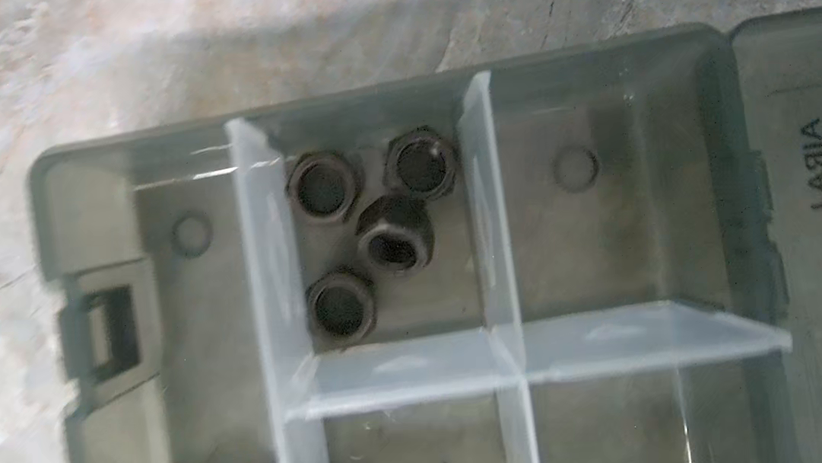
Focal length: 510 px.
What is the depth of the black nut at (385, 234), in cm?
16.8
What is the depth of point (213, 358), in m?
0.19
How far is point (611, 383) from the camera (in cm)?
17.8
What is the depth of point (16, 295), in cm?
19.8
